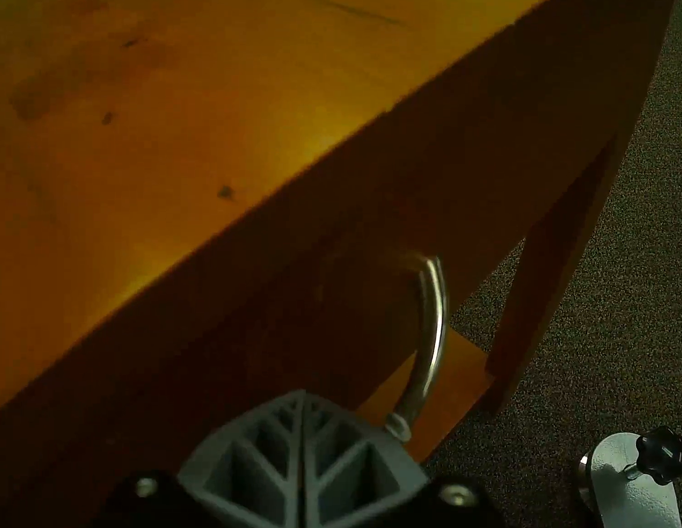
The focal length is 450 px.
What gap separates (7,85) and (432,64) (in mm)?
117

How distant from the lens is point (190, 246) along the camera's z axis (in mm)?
62

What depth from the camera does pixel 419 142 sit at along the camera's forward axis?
88mm

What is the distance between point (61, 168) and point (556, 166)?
0.582ft

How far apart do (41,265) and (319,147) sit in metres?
0.05

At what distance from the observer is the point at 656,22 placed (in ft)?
0.64

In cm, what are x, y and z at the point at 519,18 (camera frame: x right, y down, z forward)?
(3.9, -5.2, 9.2)

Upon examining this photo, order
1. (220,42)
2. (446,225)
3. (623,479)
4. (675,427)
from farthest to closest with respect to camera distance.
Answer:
(675,427) > (623,479) > (446,225) > (220,42)

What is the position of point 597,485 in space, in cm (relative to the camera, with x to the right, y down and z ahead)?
(29.8, 25.2, 47.7)

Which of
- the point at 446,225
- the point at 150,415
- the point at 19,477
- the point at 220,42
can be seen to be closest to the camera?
the point at 19,477

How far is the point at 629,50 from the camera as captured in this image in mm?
177

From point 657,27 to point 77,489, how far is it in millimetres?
291

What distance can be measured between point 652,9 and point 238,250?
217 millimetres

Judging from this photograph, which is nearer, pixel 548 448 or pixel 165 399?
pixel 165 399

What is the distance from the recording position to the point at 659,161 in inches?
35.71

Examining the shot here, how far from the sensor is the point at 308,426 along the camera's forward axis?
9.0 centimetres

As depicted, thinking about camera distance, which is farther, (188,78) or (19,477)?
(188,78)

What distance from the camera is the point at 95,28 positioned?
0.409 feet

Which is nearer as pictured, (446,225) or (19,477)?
(19,477)

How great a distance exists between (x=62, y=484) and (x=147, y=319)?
0.137ft

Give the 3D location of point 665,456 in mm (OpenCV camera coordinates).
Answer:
(334, 193, 412)

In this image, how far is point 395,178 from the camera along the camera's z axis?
89 mm

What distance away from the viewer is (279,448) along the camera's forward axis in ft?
0.28
